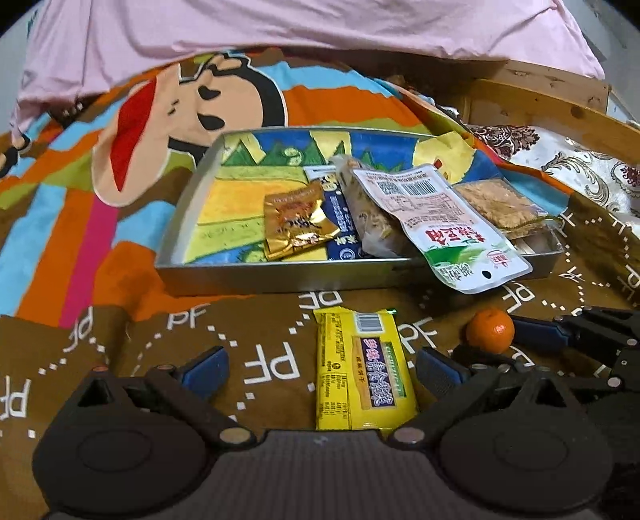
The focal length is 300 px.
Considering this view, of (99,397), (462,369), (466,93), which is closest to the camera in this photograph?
(99,397)

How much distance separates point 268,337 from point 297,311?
3.1cm

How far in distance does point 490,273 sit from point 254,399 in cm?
16.9

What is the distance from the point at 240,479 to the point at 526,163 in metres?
0.513

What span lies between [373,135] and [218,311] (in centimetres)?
31.2

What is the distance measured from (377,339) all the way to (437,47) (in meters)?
0.632

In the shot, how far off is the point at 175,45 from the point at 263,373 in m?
0.638

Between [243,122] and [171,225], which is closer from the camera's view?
[171,225]

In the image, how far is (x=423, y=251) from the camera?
0.609 feet

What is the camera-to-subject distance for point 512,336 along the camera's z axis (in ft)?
0.539

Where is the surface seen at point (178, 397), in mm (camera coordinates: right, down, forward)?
(-41, 35, 73)

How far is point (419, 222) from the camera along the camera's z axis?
20.8 cm

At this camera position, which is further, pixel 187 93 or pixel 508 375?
pixel 187 93

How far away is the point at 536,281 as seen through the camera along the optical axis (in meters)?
0.212

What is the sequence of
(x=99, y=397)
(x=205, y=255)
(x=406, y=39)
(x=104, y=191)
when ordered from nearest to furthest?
(x=99, y=397)
(x=205, y=255)
(x=104, y=191)
(x=406, y=39)

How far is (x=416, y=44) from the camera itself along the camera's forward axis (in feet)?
1.486

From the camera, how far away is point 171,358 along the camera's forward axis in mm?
153

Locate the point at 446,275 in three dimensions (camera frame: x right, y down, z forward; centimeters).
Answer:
(7.7, -0.1, 17.3)

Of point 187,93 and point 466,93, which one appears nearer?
point 187,93

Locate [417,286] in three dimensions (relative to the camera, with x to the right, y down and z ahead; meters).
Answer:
(0.072, 0.006, 0.217)

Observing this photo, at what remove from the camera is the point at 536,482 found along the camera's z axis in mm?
35

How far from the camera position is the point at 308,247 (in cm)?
23.9

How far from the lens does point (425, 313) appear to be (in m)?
0.201
